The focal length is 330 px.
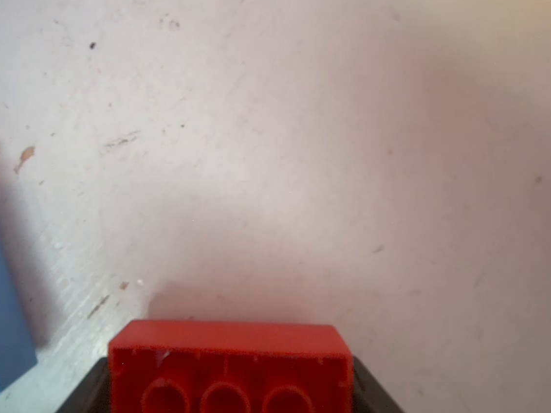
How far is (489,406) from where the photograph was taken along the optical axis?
125mm

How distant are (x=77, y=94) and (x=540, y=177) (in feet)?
0.54

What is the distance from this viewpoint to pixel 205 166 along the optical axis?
0.369 feet

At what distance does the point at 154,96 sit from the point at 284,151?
0.05 m

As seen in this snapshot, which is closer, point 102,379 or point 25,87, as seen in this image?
point 102,379

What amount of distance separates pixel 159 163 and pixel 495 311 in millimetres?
123

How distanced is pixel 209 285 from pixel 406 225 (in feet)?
0.23

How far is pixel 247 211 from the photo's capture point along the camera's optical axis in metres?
0.11

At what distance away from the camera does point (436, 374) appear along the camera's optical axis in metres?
0.12

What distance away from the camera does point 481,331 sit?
0.12 m

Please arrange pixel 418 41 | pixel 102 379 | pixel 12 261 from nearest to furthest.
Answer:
pixel 102 379 → pixel 12 261 → pixel 418 41

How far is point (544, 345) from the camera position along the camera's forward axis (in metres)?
0.13

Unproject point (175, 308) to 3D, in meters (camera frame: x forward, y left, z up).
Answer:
(0.111, 0.035, -0.033)

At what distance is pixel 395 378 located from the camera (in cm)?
12.1

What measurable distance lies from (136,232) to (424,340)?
10.4 centimetres

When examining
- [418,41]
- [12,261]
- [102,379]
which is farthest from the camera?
[418,41]

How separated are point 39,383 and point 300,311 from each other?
3.67 inches

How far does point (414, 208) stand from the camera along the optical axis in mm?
122

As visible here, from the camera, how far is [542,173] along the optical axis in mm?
128

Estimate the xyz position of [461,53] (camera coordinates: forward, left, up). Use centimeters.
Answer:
(12.5, -6.3, 5.1)

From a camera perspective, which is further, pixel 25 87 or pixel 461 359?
pixel 461 359

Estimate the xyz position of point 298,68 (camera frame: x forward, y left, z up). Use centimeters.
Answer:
(11.7, -0.7, 4.6)

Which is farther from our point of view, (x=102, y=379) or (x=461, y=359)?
(x=461, y=359)
